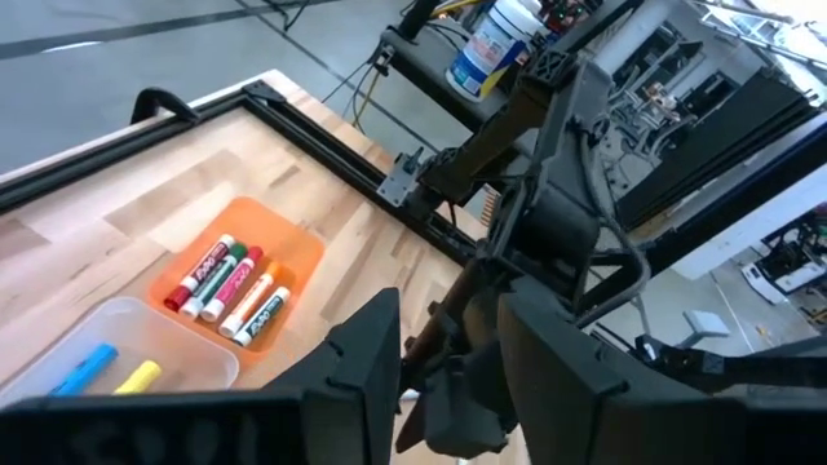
### Relative to the gripper in the camera image, which side does the orange marker at (242, 311) leave unoccupied, left or right?
Right

### Should an alarm that triggers when the green marker at (190, 309) is left of the gripper in the camera view stay silent?
No

### To keep a napkin apart from the green marker at (190, 309), which side of the photo, left or right, should it be placed on?
Right

